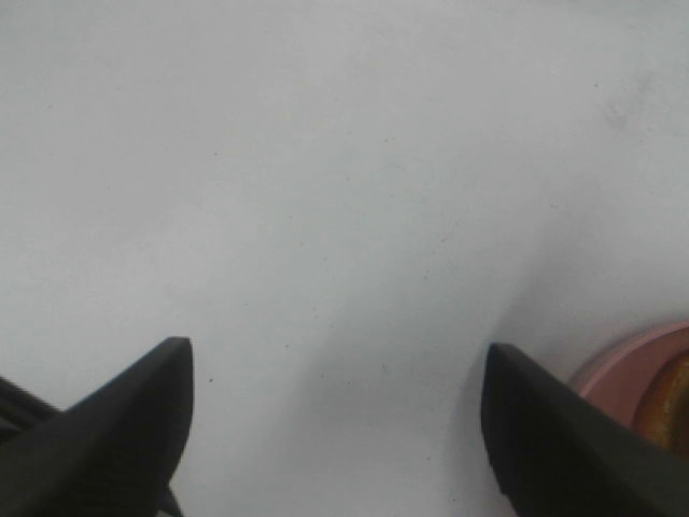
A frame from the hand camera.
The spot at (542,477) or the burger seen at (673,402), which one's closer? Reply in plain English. the spot at (542,477)
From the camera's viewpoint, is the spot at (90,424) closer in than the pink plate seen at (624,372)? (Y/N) Y
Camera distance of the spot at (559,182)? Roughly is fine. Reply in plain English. The camera is 29 cm from the spot at (559,182).
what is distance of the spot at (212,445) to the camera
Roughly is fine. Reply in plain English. 25 cm, roughly.
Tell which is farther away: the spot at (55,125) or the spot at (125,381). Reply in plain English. The spot at (55,125), it's more distant.
